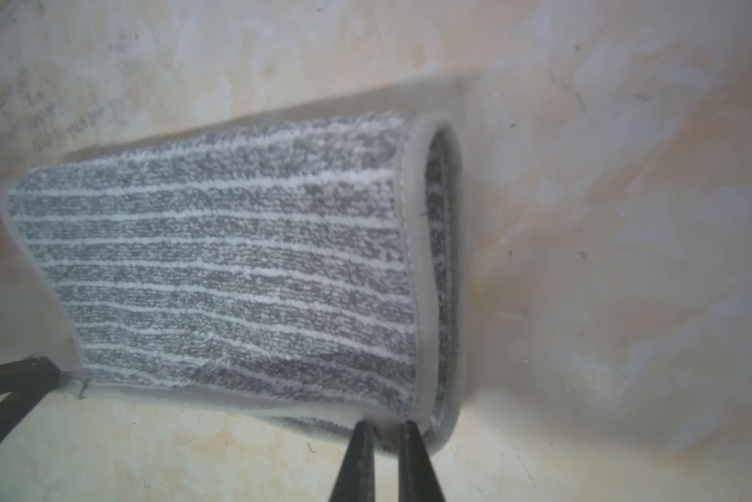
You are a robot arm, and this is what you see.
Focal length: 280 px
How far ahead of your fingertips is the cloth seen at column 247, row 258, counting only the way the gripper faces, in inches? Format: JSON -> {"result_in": 1.6}
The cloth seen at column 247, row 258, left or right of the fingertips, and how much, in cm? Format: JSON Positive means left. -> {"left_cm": 6.2}
